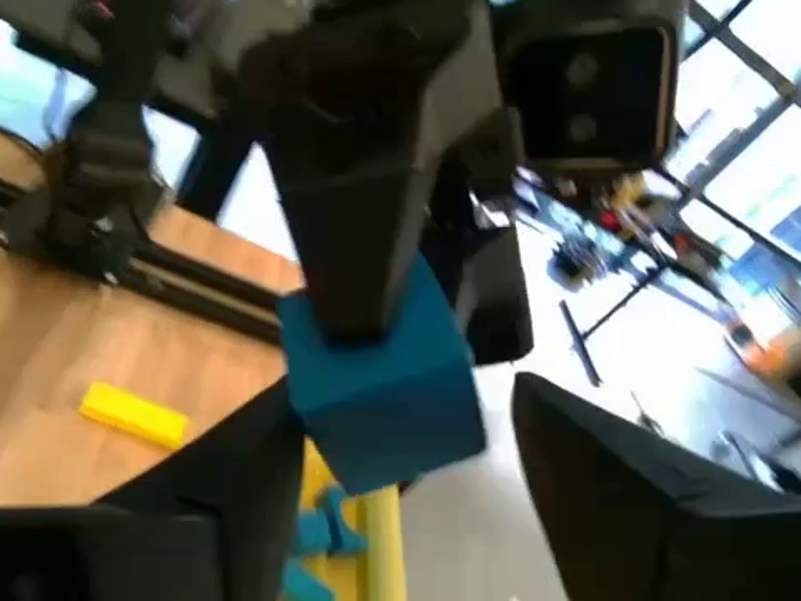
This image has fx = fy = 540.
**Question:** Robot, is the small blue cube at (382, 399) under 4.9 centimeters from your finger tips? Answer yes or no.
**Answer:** yes

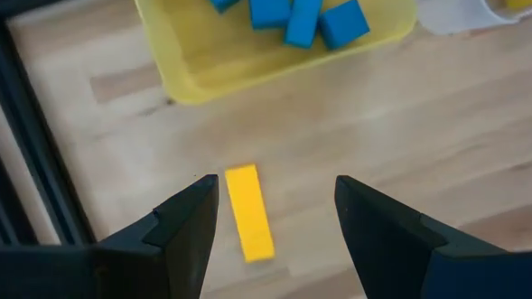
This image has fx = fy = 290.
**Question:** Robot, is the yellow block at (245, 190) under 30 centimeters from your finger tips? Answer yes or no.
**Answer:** yes

